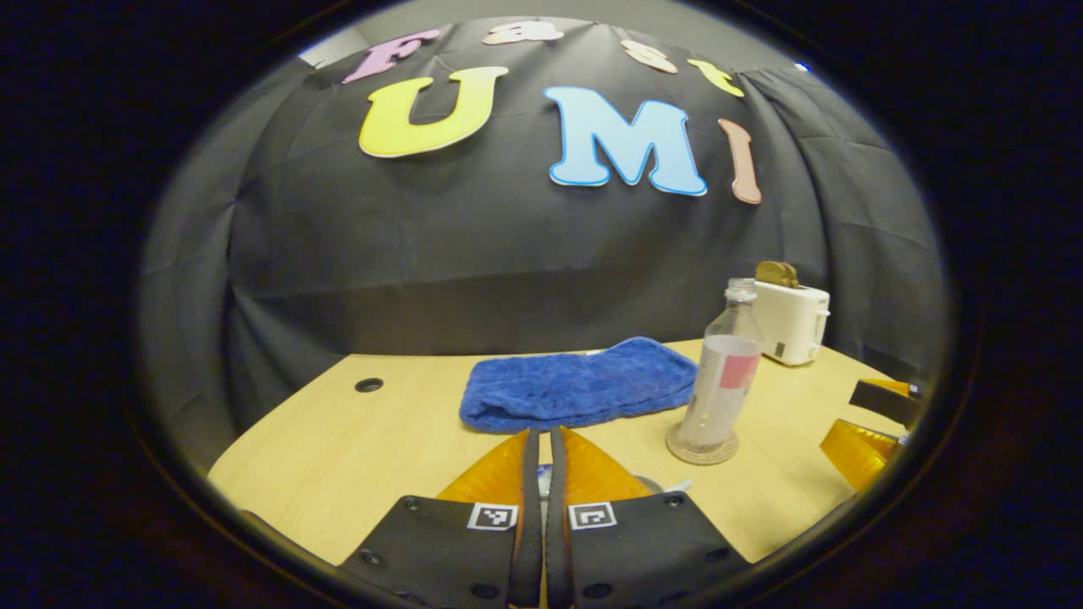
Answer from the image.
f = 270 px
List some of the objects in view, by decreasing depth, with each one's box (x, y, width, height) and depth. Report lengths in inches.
blue letter M: [543, 86, 164, 110]; 18.9 in
blue towel: [459, 337, 238, 96]; 15.7 in
round coaster: [666, 424, 73, 41]; 8.9 in
clear glass bottle: [668, 278, 96, 185]; 7.9 in

